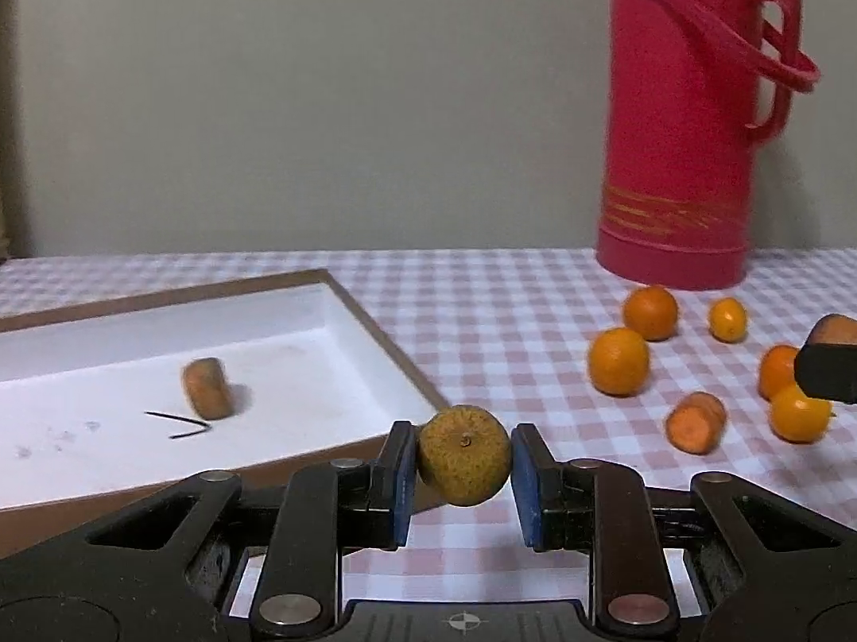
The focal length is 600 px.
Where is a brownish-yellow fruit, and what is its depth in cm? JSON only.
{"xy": [463, 455], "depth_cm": 13.9}
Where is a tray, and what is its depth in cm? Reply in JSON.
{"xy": [339, 295], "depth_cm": 38.5}
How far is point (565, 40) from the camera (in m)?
0.577
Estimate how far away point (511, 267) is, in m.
0.563
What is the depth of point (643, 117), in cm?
48.6
